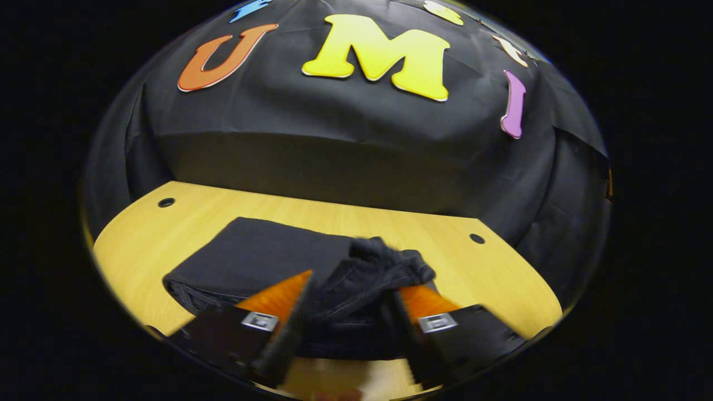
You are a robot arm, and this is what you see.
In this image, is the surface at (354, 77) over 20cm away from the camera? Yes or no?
Yes
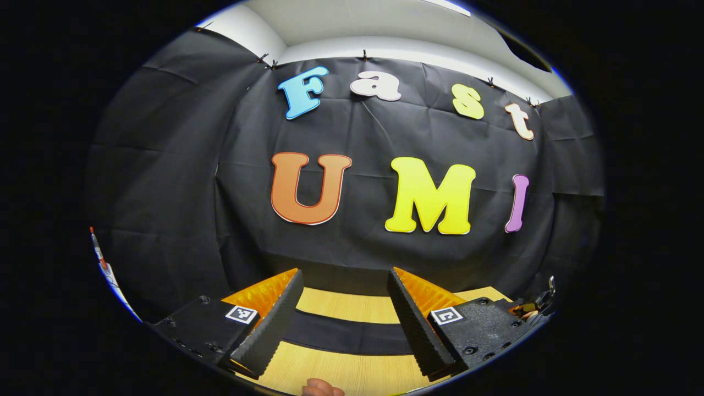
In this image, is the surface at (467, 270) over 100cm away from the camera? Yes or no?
No
